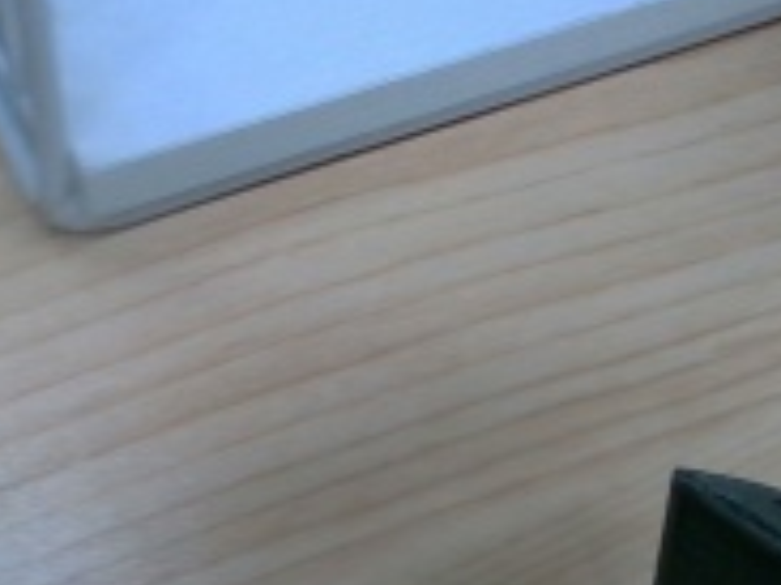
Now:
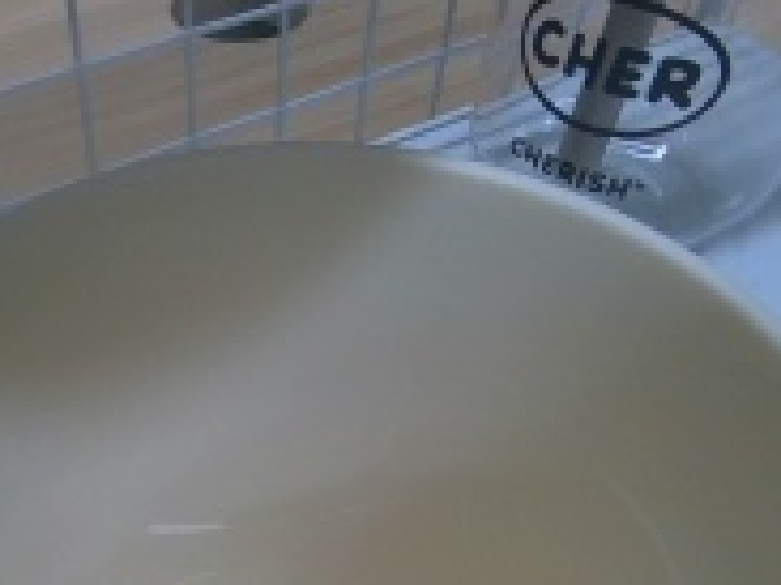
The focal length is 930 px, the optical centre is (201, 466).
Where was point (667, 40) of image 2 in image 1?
out of view
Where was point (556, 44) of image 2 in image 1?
out of view
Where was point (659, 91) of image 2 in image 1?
out of view
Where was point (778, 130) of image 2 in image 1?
out of view
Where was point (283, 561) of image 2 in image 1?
out of view
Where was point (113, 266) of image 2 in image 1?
out of view
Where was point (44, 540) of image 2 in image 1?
out of view
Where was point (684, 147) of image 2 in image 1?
out of view
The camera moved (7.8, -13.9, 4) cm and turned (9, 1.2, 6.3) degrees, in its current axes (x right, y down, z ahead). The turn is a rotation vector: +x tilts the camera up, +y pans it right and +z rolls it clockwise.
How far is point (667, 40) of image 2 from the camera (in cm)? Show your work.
In image 1: out of view, so can't triangulate
Depth by eye ≈ 16.8 cm
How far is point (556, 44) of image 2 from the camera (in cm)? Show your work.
In image 1: out of view, so can't triangulate
Depth by eye ≈ 18.1 cm
